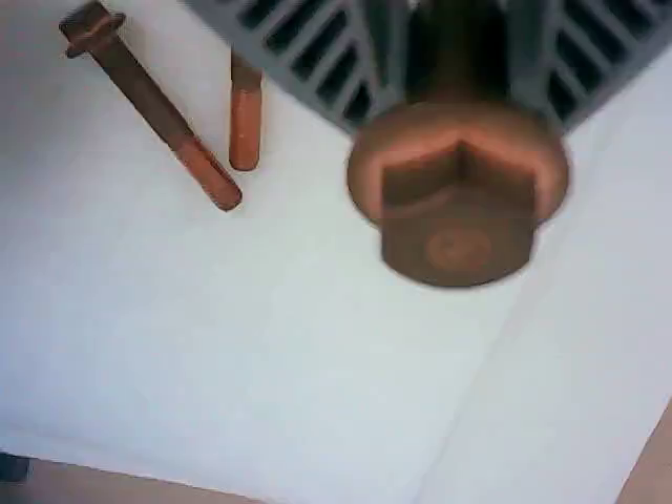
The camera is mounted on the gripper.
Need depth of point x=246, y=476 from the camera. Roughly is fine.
It's 278 mm away.
